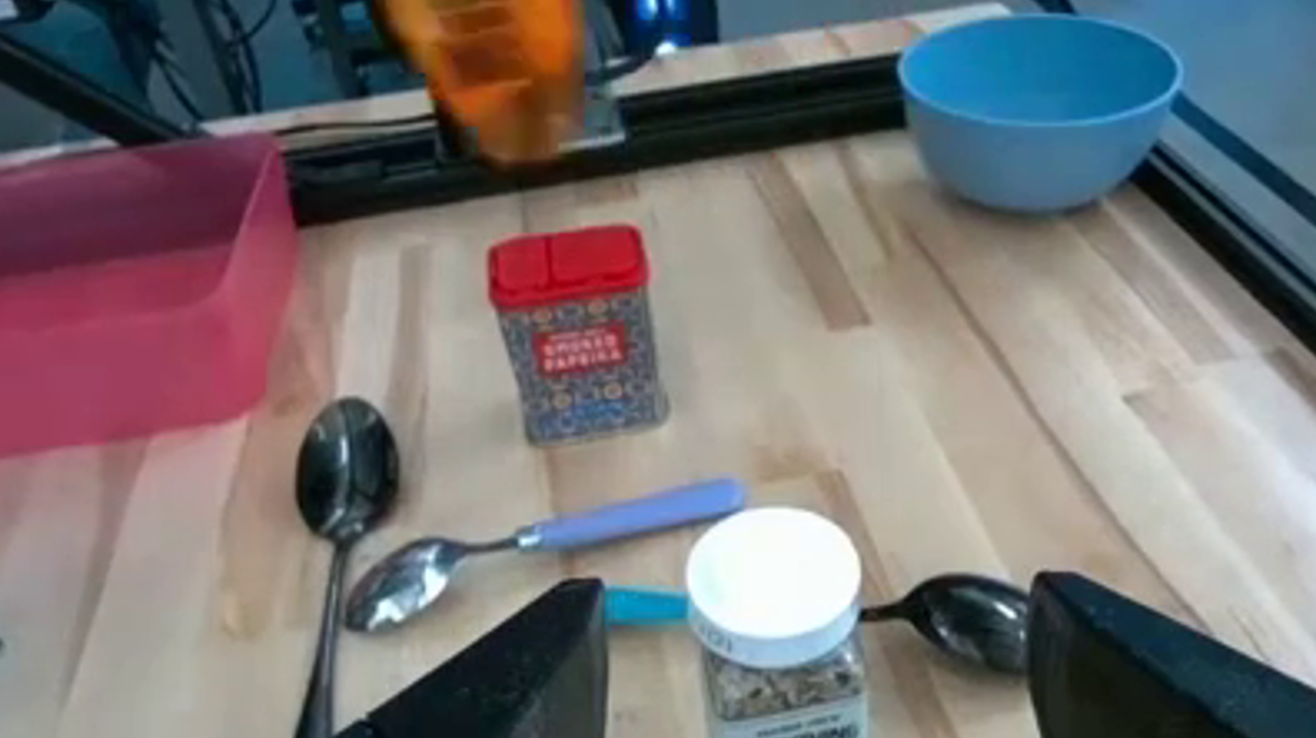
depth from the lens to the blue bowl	640 mm.
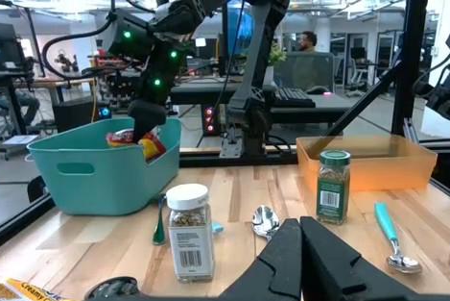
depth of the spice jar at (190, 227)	335 mm.
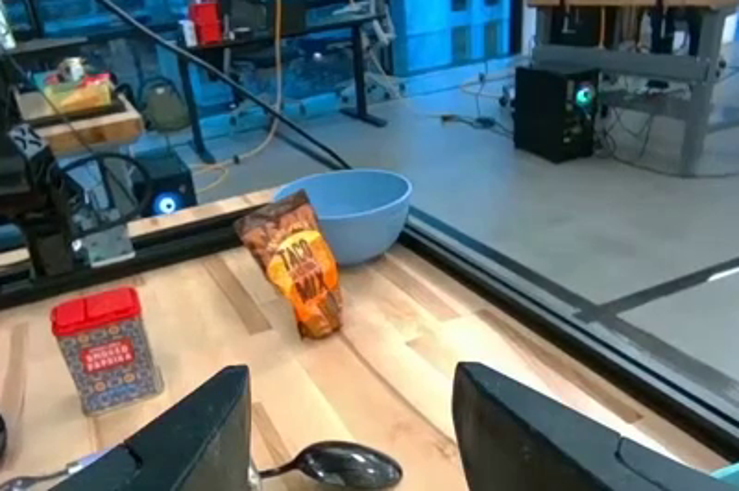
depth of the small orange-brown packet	509 mm.
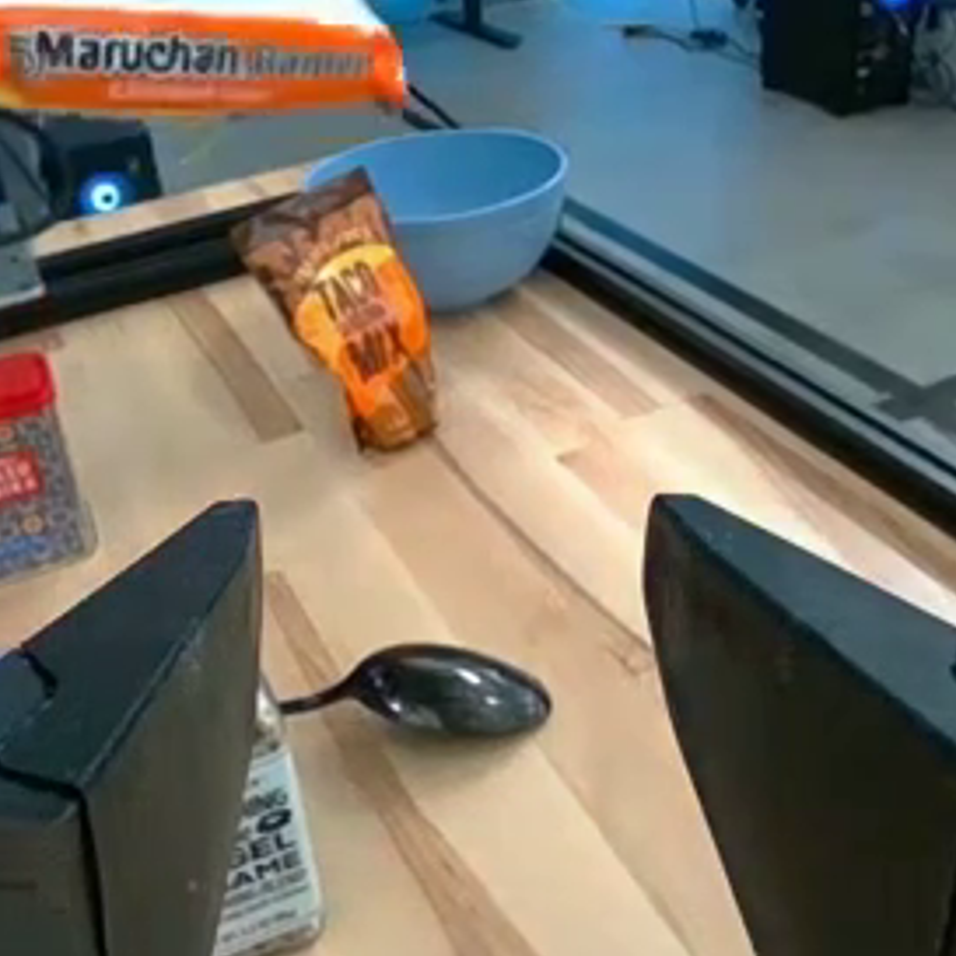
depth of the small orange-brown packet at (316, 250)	509 mm.
